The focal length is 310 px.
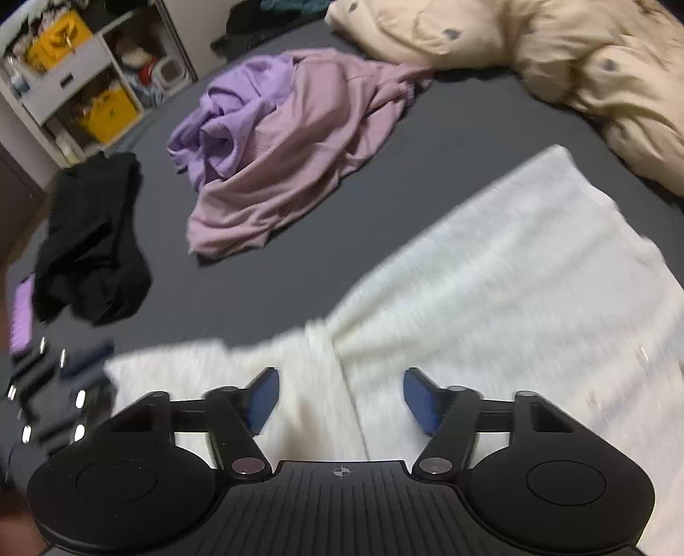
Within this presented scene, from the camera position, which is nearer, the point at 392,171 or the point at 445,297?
the point at 445,297

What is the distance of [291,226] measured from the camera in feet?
0.95

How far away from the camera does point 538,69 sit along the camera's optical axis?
29.8cm

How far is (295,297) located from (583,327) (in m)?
0.24

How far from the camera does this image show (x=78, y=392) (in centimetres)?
18.0

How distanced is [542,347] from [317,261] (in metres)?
0.20

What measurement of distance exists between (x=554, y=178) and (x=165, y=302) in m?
0.41

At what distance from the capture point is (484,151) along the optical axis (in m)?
0.30

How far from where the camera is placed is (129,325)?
10.63 inches

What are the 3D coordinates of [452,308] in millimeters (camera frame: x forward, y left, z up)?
(223, -81, -10)

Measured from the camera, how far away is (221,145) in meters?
0.25

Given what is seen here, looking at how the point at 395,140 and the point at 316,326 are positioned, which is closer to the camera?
the point at 316,326

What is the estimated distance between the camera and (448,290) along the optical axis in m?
0.23

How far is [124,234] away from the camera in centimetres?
30.6

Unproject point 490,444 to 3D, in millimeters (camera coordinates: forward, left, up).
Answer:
(173, -95, -96)

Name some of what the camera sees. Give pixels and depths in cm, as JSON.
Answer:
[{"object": "white garment", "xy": [491, 291], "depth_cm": 22.6}]

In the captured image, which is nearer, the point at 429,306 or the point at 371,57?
the point at 429,306

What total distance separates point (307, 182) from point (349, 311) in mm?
131
